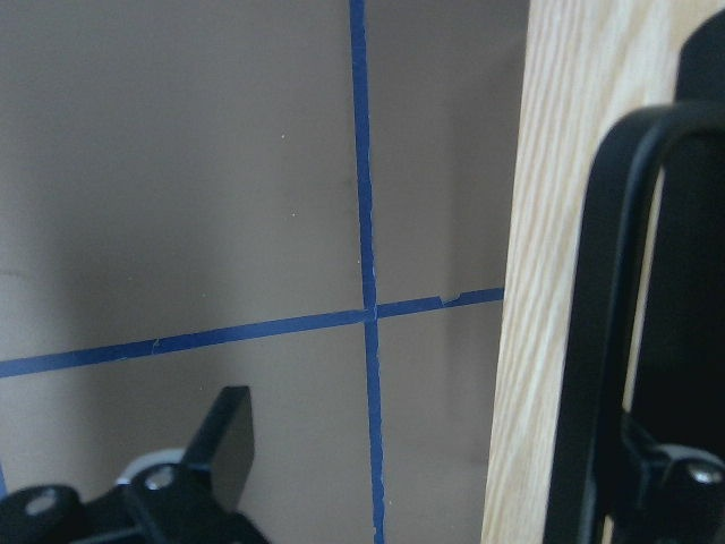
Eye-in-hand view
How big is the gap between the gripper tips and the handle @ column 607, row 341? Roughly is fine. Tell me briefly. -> 6 centimetres from the fingertips.
